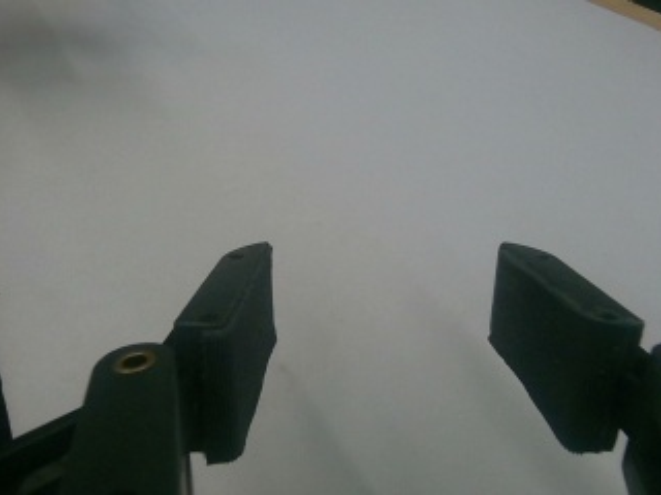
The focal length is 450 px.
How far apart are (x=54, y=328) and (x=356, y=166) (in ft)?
0.52

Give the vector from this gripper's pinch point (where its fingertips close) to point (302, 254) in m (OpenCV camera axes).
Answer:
(-0.022, -0.003, 0.090)

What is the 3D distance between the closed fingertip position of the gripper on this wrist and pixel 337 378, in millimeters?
67

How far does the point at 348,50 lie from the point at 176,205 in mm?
192

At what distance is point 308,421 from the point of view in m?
0.15

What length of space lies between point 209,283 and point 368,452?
97 mm

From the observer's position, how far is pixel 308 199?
226mm

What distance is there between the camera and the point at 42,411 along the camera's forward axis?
15.1 centimetres

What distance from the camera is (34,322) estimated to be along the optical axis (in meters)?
0.17

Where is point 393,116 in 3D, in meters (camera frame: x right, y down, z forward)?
(0.039, -0.082, 0.279)

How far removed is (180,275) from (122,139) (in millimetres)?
108

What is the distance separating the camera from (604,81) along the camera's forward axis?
0.32 meters

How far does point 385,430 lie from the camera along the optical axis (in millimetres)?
153

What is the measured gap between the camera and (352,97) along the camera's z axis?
29.1cm

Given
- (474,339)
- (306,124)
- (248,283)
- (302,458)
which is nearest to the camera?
(248,283)

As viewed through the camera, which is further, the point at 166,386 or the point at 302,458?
the point at 302,458

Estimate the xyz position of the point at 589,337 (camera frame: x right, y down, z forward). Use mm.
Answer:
(41, 14, 71)

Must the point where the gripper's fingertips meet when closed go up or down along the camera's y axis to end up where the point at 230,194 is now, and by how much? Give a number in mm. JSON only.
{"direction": "up", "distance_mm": 33}

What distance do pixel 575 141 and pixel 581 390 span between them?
0.783 ft

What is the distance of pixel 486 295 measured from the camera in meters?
0.19

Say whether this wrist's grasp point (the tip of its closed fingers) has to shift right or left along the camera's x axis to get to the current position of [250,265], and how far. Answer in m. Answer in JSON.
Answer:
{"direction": "left", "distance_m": 0.025}

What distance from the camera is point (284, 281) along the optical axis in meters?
0.19

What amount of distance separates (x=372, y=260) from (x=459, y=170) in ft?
0.28

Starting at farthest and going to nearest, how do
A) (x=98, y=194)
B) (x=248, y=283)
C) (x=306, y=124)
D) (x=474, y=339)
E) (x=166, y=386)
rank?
1. (x=306, y=124)
2. (x=98, y=194)
3. (x=474, y=339)
4. (x=248, y=283)
5. (x=166, y=386)

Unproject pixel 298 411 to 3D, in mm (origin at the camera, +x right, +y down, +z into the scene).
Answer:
(-11, 57, 156)

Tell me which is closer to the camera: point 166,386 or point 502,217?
point 166,386

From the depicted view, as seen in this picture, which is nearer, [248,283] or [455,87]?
[248,283]
